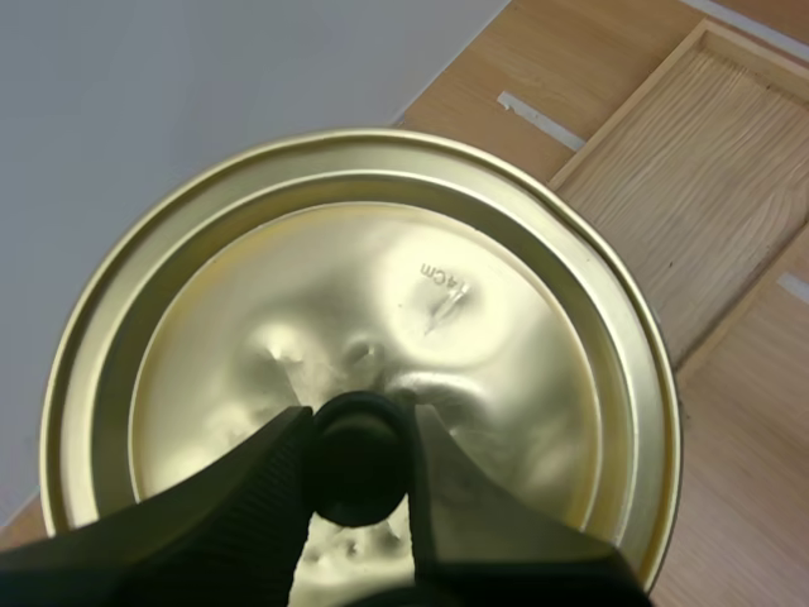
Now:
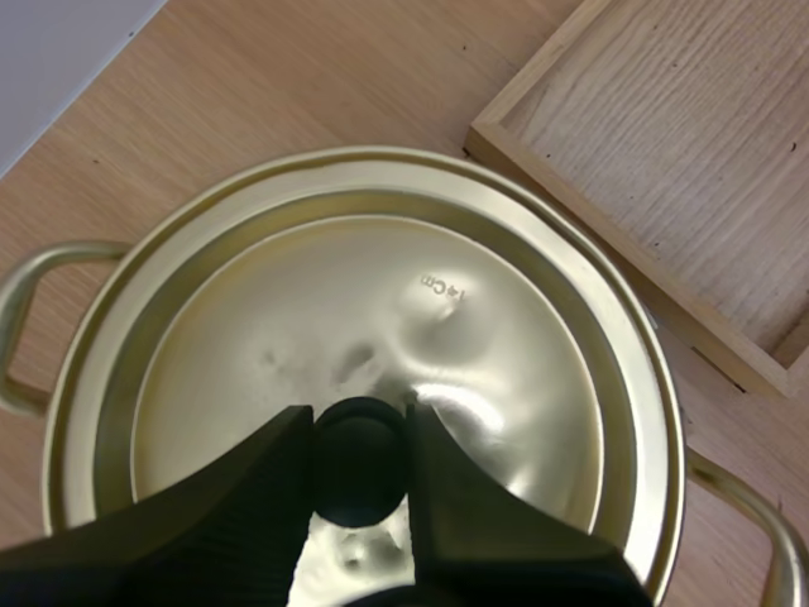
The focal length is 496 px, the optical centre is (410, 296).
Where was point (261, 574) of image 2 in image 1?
on the gripper
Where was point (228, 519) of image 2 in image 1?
on the gripper
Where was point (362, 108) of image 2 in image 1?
hidden
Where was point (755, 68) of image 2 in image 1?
[646, 221]
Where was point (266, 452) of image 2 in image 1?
on the gripper
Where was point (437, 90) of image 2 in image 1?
hidden
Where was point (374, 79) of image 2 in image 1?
hidden
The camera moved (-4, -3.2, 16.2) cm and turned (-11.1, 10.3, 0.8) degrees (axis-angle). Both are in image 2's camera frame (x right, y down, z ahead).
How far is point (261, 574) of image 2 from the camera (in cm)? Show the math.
Same point in image 1: it moves with the camera, so can't triangulate
Depth ≈ 8.9 cm
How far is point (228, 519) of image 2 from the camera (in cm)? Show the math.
Same point in image 1: it moves with the camera, so can't triangulate
Depth ≈ 7.3 cm
